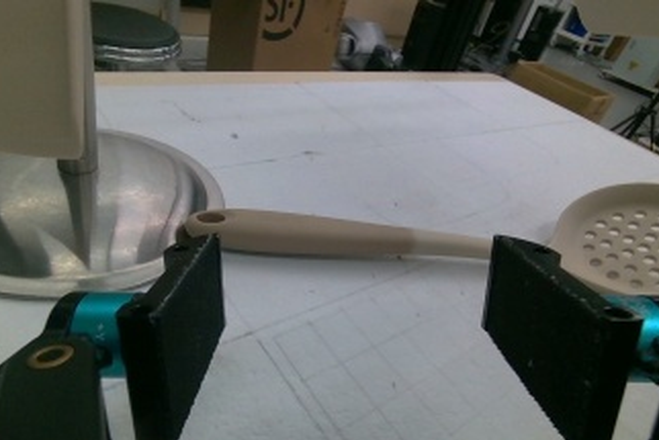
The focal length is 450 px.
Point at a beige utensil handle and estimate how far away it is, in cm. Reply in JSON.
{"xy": [254, 230], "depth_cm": 22.4}
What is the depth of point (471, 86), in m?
0.593
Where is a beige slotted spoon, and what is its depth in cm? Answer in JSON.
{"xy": [649, 240], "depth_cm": 28.8}
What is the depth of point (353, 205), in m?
0.293
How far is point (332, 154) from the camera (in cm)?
34.3
